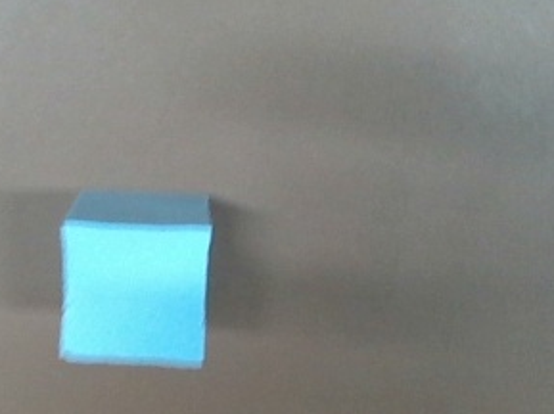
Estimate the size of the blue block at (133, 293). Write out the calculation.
True size ≈ 7.3 cm
Edges: (131, 363), (137, 195)
Size in pixels = √((137 − 131)² + (363 − 195)²) = 168 px
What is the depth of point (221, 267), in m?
0.352
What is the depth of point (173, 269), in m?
0.294
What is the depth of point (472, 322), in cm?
36.1
